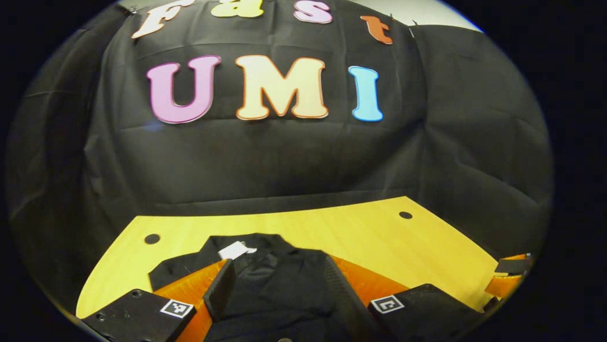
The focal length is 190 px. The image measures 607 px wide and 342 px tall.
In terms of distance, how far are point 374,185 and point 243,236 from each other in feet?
2.107

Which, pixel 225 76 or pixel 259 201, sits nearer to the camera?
pixel 225 76

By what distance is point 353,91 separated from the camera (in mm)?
674

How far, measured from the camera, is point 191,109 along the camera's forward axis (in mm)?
541

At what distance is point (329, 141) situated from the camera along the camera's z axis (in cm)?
70.5

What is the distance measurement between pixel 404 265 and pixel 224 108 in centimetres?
74.6

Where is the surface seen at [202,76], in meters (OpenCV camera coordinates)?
(-0.348, -0.399, 0.511)

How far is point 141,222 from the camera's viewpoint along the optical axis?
1.295 feet

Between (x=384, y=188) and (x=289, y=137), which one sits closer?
(x=289, y=137)

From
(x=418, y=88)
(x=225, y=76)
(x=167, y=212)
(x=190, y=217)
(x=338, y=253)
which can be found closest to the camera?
(x=338, y=253)

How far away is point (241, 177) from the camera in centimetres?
65.6

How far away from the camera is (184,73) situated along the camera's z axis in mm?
490

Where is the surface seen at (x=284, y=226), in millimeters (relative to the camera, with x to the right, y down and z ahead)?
(-50, 171, 475)

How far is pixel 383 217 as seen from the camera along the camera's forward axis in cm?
52.2

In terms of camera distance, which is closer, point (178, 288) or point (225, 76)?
point (178, 288)

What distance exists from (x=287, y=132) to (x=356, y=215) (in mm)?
399

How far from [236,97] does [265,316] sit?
0.685 metres

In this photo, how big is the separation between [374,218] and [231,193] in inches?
20.44

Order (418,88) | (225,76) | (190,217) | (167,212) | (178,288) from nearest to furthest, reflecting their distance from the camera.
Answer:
(178,288)
(190,217)
(225,76)
(167,212)
(418,88)

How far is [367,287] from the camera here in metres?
0.083

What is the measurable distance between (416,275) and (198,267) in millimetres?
456

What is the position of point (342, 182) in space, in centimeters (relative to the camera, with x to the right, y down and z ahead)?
(17.0, 5.2, 78.0)

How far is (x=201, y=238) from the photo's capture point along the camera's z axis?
1.266ft
